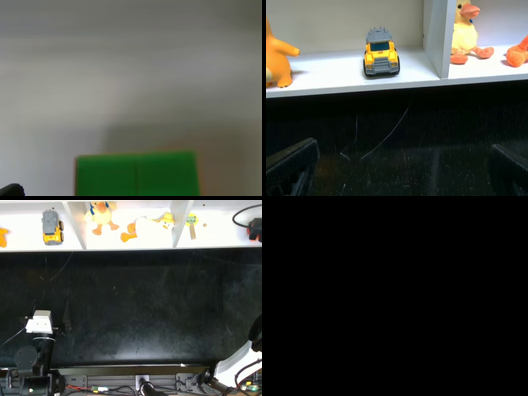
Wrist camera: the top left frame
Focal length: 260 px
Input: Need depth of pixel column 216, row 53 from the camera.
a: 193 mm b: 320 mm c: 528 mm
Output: a
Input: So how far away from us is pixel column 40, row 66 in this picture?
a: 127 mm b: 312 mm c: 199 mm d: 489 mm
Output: c
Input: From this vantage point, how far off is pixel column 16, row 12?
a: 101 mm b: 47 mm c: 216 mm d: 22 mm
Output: c
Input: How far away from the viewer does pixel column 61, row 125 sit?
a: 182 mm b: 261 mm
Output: a
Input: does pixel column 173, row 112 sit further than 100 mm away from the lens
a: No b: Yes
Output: b
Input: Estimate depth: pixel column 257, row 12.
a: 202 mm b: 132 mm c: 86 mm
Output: a
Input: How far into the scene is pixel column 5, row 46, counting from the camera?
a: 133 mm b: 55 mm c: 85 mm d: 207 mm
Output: d
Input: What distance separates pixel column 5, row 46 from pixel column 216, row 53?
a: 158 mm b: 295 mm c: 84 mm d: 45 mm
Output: a
